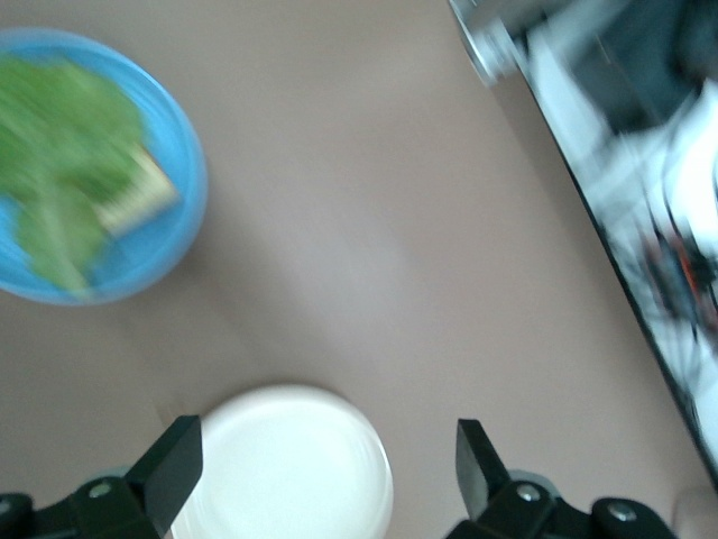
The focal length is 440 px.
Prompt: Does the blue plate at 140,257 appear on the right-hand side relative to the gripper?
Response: No.

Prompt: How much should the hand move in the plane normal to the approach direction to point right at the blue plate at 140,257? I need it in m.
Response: Left 0.170 m, up 0.048 m.

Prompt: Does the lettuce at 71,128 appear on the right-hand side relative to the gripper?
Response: No.

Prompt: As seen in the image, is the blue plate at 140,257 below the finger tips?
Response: No.

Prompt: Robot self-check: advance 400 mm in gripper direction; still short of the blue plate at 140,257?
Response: No.

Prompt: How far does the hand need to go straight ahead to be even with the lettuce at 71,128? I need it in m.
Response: 0.178 m.

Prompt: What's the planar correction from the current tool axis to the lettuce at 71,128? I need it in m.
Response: Left 0.205 m, up 0.147 m.

